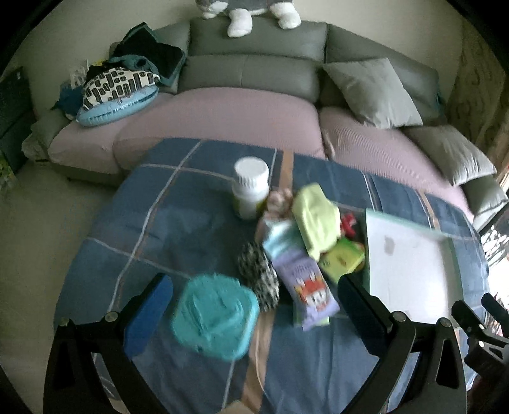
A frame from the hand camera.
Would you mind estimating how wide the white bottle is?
57 millimetres
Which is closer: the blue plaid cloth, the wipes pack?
The wipes pack
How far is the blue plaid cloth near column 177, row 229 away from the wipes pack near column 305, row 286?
217 millimetres
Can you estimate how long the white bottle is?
102 millimetres
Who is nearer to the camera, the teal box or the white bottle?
The teal box
